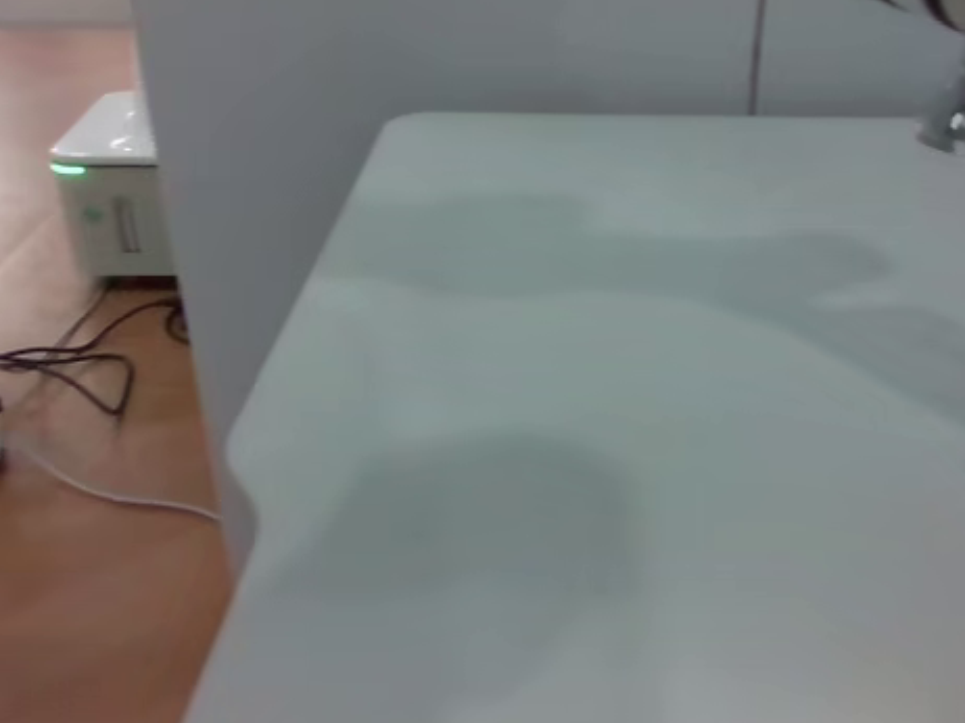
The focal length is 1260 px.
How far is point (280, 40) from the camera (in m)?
0.79
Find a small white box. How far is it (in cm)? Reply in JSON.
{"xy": [103, 164], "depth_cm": 210.6}
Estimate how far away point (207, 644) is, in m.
1.48
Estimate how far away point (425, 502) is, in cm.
41.9
